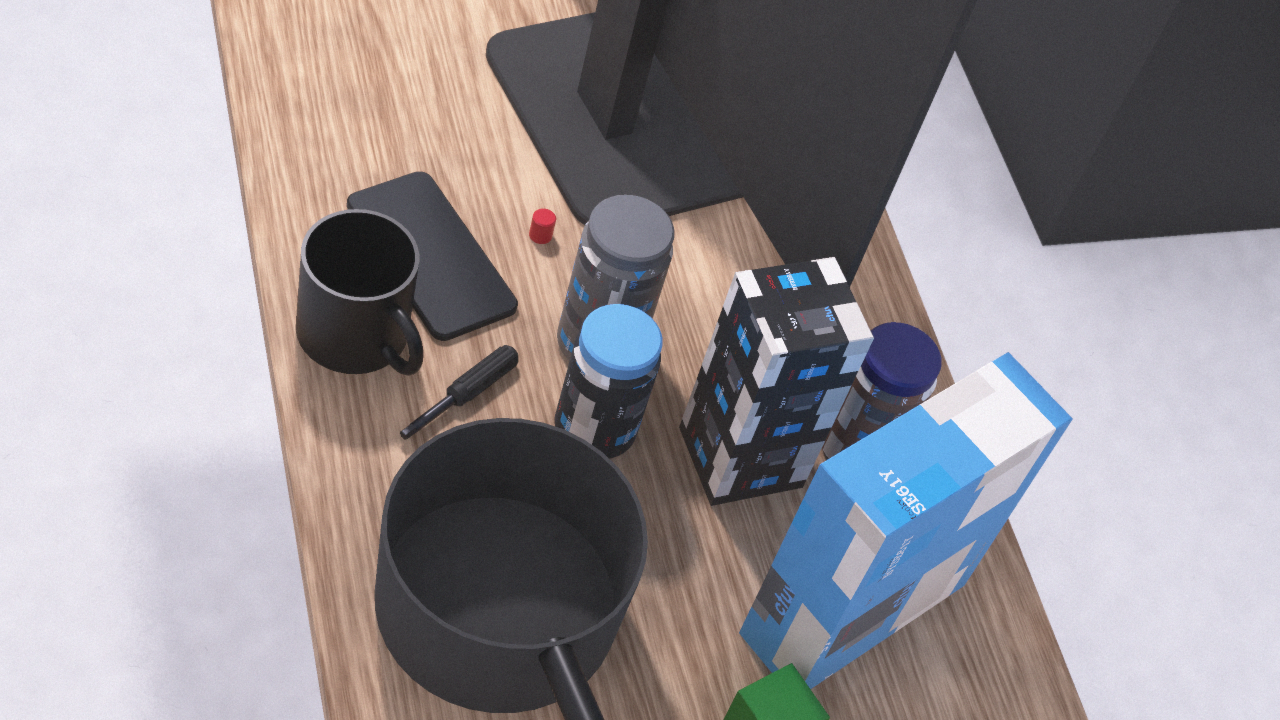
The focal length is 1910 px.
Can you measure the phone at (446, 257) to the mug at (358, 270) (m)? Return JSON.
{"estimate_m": 0.07}
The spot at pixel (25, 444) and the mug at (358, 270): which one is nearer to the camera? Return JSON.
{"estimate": "mug at (358, 270)"}
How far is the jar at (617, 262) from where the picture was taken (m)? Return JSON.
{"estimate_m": 1.31}
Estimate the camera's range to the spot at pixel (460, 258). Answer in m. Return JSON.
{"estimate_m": 1.45}
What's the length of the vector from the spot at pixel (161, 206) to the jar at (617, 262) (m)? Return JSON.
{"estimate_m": 1.38}
